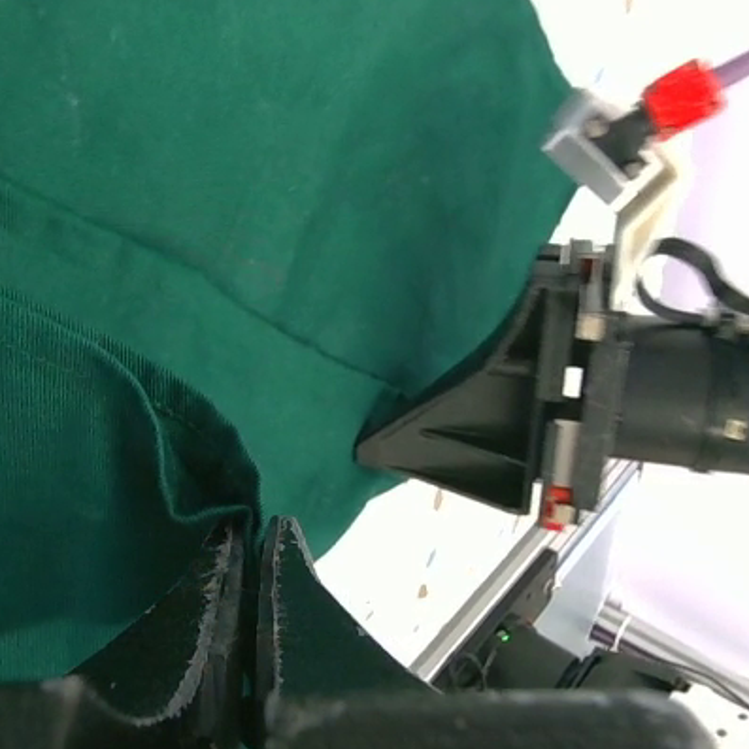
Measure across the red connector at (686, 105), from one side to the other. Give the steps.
Actual span ≈ 1.7 cm
Edges: (670, 73), (695, 123)
Apparent span = √((695 − 670)² + (123 − 73)²) = 56 px
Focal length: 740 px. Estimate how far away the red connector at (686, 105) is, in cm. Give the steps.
Depth = focal length × actual span ÷ apparent span = 740 × 1.7 ÷ 56 = 22.5 cm
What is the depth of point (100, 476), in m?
0.194
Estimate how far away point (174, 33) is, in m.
0.189
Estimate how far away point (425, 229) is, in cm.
31.2
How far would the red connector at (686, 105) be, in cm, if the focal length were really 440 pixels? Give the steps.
Depth = focal length × actual span ÷ apparent span = 440 × 1.7 ÷ 56 = 13.4 cm
